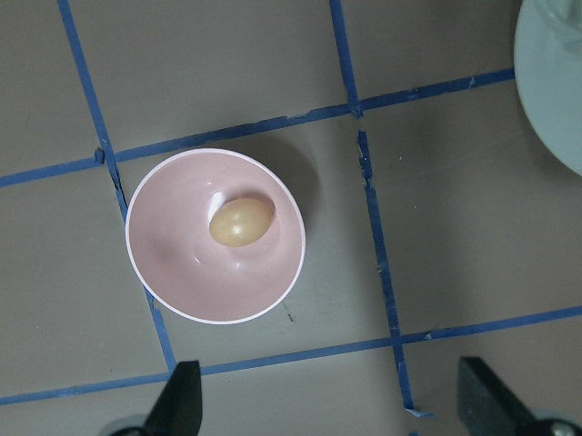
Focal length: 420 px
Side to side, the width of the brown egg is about 0.047 meters.
